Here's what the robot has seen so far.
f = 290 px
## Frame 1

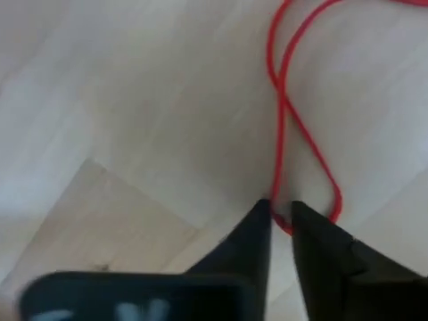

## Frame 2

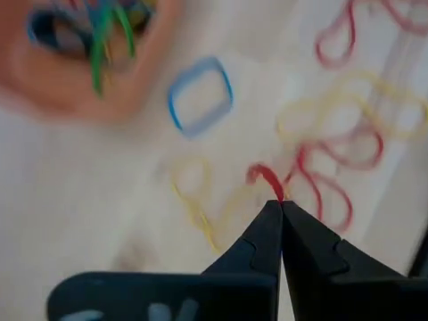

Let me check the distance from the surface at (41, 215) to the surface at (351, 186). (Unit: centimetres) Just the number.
27.0

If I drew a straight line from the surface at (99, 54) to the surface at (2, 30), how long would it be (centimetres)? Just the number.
7.7

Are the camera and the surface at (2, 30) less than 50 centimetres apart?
Yes

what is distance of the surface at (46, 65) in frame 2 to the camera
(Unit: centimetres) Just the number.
26.6

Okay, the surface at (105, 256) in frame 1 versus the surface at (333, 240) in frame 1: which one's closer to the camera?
surface at (333, 240) in frame 1

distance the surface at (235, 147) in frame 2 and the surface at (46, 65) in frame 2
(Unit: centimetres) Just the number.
17.9

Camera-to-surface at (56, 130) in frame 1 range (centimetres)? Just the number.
8.9

